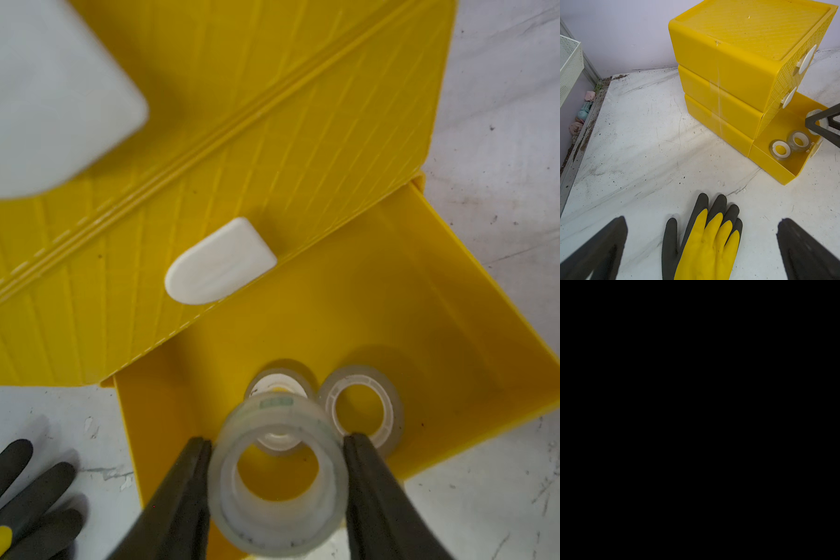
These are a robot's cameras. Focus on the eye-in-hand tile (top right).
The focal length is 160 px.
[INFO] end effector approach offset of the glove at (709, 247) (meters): 0.10
